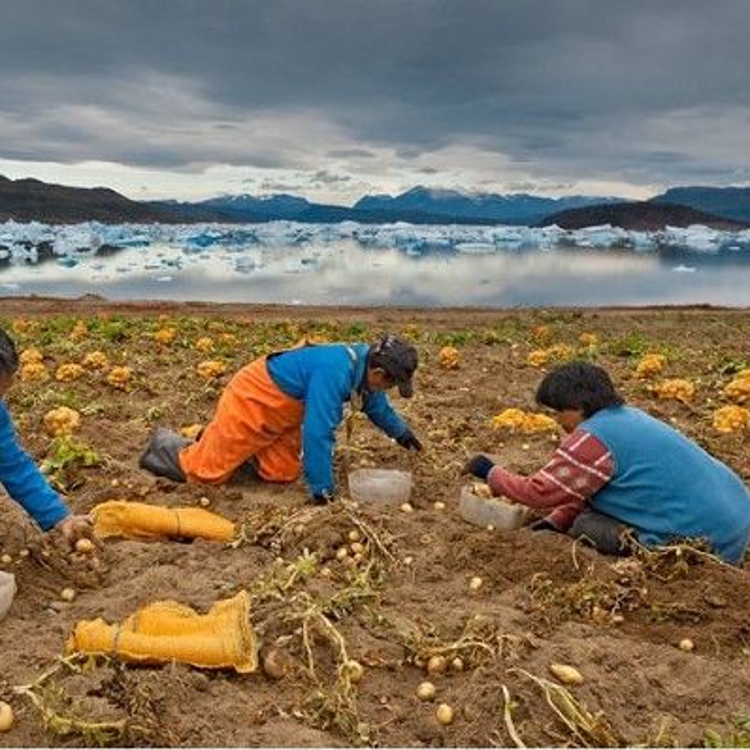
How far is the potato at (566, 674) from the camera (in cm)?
365.4
